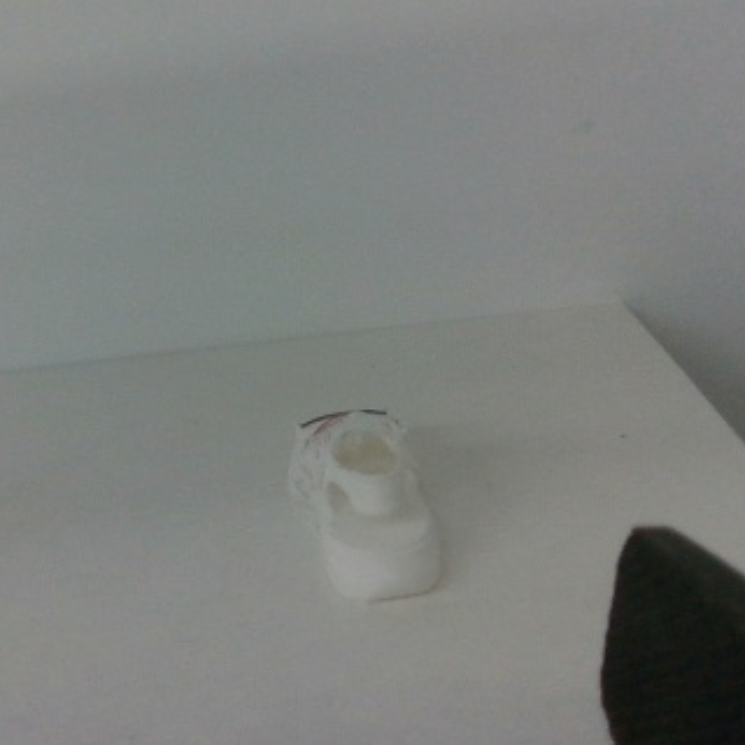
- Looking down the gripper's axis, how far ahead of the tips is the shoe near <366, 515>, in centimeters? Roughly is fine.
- Roughly 27 cm.
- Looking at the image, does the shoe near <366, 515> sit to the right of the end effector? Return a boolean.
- True
